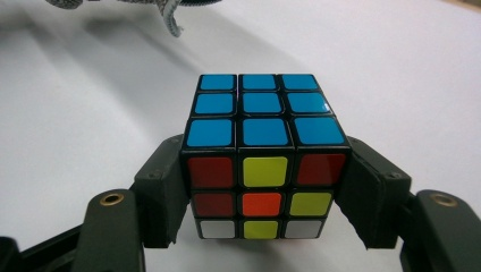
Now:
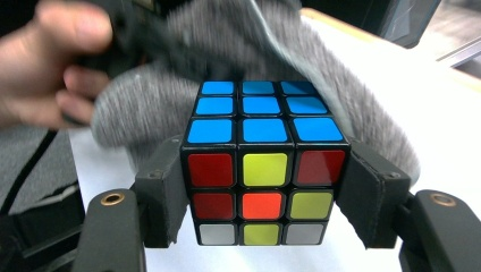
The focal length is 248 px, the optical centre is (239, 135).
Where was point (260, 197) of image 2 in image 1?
moved
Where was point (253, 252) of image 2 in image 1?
hidden
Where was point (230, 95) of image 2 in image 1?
moved
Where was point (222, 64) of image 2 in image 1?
moved
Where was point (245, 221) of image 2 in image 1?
moved
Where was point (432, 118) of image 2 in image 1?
[375, 12]
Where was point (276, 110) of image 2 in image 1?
moved
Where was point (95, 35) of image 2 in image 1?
out of view
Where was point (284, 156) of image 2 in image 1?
moved
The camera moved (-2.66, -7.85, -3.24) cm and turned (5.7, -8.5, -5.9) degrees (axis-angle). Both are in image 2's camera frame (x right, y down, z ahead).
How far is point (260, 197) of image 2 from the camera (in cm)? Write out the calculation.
Match in image 1: it moved, so can't triangulate
Depth by eye: about 8.7 cm
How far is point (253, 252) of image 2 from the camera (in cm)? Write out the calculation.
Match in image 1: hidden, so can't triangulate
Depth by eye: about 20.1 cm
